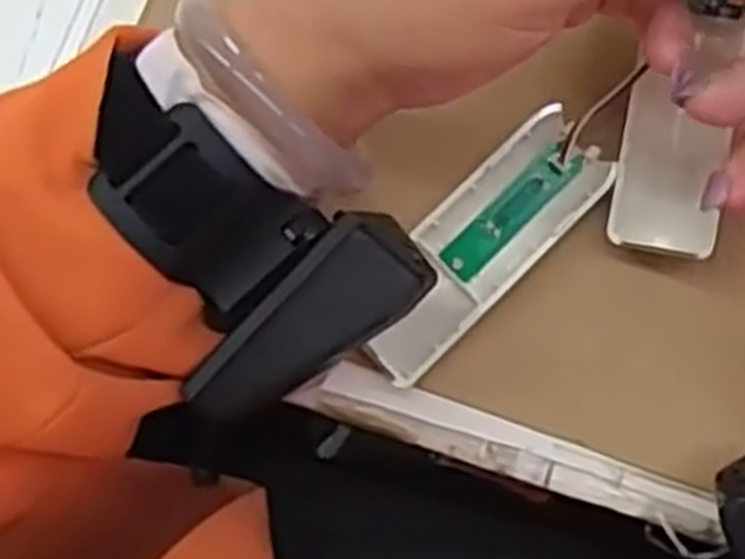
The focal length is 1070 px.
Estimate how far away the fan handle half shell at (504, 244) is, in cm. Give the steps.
Endpoints: (371, 361), (584, 154)
True size ≈ 9.4 cm
Apparent size = √((584 − 371)² + (361 − 154)²) = 297 px
Depth = focal length × true size / apparent size = 1070 × 9.4 / 297 = 33.9 cm
